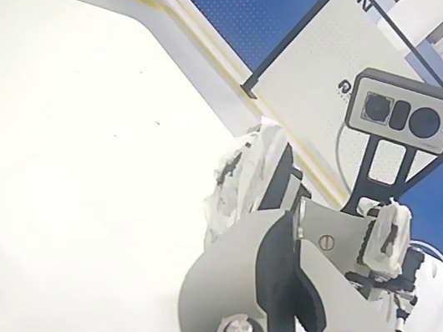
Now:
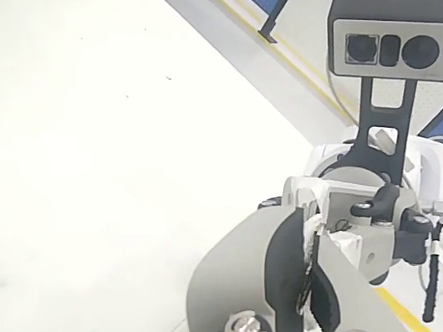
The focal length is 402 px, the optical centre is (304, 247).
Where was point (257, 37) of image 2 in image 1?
[238, 91]
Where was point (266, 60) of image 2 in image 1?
[245, 114]
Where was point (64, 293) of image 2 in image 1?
out of view
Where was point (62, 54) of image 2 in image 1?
[53, 83]
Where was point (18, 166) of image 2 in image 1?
out of view
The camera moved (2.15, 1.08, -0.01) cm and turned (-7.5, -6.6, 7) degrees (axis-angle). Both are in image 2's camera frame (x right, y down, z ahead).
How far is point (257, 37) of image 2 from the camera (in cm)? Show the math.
Same point in image 1: (238, 91)
Lens distortion: small
With the camera's turn undone = (238, 91) rotated by (7.5, 6.6, -7) degrees = (260, 37)
Disparity in x = 260 - 257 = 3 px, too small to triangulate
Depth by eye ≈ 302.7 cm
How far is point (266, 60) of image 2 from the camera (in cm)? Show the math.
Same point in image 1: (245, 114)
Lens distortion: small
With the camera's turn undone = (245, 114) rotated by (7.5, 6.6, -7) degrees = (270, 61)
Disparity in x = 270 - 266 = 4 px, too small to triangulate
Depth by eye ≈ 284.3 cm
